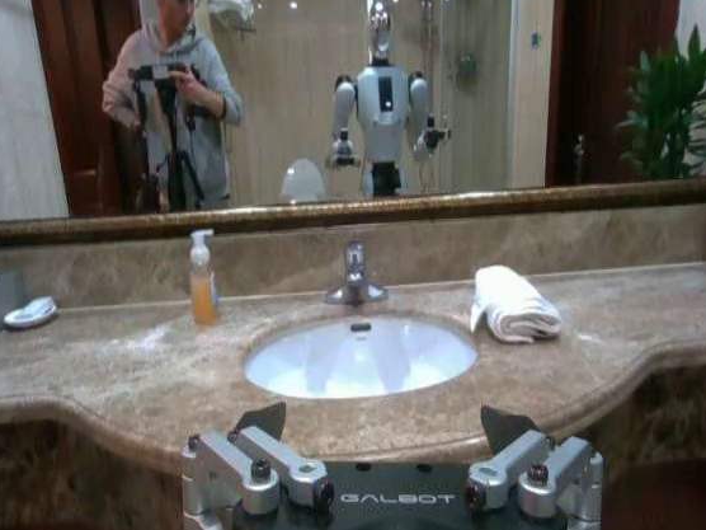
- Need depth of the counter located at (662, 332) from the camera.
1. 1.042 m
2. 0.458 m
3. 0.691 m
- 3
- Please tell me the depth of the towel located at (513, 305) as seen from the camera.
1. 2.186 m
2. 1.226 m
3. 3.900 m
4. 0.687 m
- 4
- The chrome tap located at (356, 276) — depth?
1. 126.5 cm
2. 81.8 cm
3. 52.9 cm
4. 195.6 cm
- 2
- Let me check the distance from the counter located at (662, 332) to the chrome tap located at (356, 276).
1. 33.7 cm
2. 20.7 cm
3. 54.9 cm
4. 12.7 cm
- 3
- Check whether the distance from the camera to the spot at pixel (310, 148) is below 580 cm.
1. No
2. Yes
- 2
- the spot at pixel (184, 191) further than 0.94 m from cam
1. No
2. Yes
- 2
